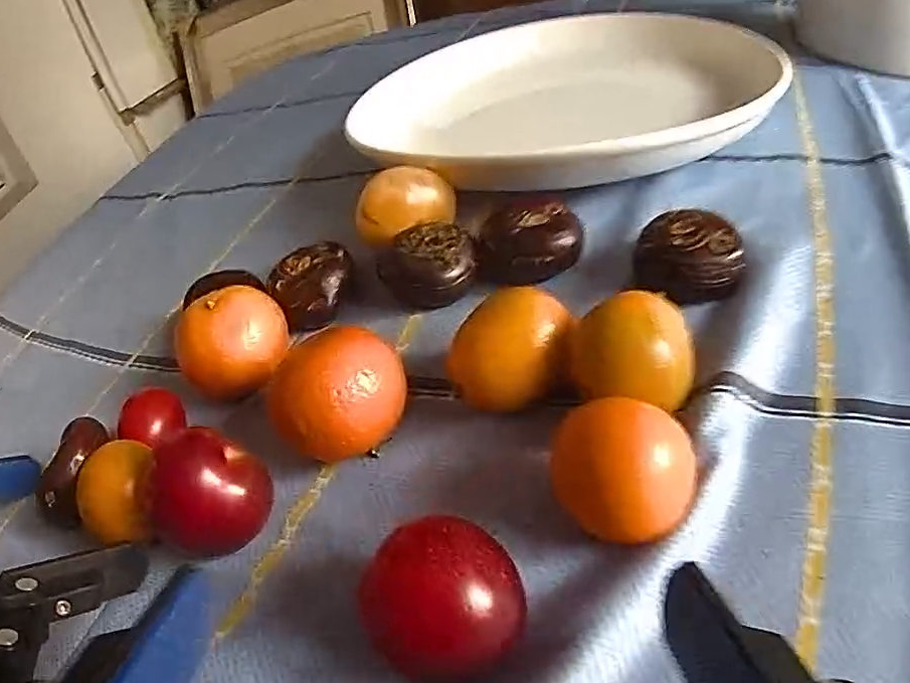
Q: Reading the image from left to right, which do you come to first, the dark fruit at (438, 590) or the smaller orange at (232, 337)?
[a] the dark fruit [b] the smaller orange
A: [b]
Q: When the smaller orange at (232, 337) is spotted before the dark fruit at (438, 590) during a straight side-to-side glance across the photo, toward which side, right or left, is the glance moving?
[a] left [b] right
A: [b]
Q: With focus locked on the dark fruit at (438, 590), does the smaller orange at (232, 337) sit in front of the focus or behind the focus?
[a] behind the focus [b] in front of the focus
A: [a]
